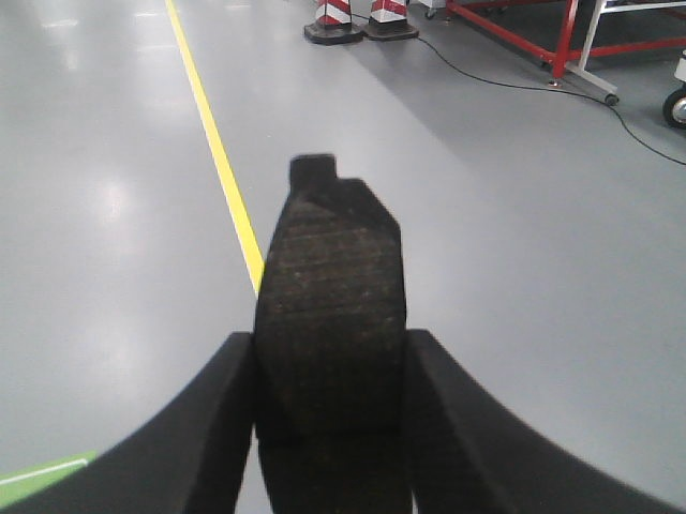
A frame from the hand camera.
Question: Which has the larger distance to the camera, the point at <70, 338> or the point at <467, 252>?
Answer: The more distant is the point at <467, 252>.

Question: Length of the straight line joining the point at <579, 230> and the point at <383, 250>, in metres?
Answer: Straight line: 2.0 m.

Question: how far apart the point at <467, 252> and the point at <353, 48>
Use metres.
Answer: My estimate is 2.2 m.

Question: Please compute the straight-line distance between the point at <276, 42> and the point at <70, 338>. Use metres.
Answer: About 2.7 m apart.

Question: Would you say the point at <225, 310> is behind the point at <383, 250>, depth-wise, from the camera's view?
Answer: Yes

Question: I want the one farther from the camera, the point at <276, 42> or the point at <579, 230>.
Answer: The point at <276, 42> is the more distant one.

